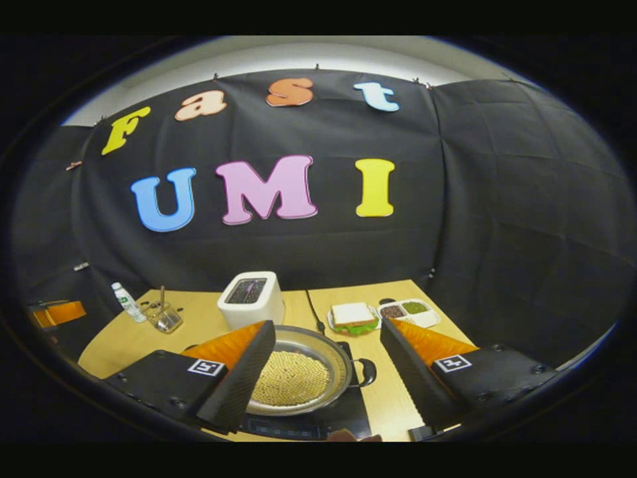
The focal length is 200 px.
* **camera depth of point <424, 311>:** 506 millimeters.
* **deeper object, point <281, 343> vs the toaster at <250, 298>:** The toaster at <250, 298>.
* **depth of point <415, 311>:** 514 millimeters.
* **point <357, 355> vs point <346, 394> nearer camera:** Point <346, 394>.
* **the toaster at <250, 298> ↔ point <281, 343> distance:** 136 millimeters.
